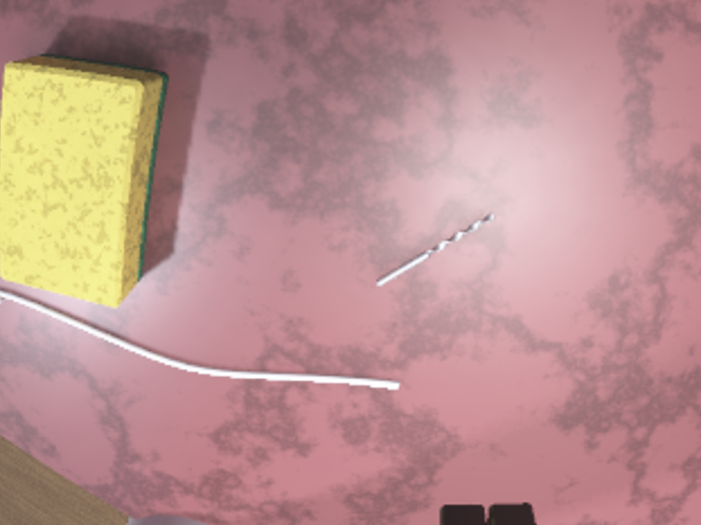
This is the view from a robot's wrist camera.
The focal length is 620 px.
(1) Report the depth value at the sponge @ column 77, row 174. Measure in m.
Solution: Approximately 0.22 m.
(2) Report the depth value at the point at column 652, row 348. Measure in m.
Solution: Approximately 0.26 m.
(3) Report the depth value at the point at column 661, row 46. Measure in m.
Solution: Approximately 0.21 m.
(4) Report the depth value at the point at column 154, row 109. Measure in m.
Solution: Approximately 0.22 m.
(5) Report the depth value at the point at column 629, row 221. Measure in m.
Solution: Approximately 0.24 m.
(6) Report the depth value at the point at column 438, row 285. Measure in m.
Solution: Approximately 0.26 m.
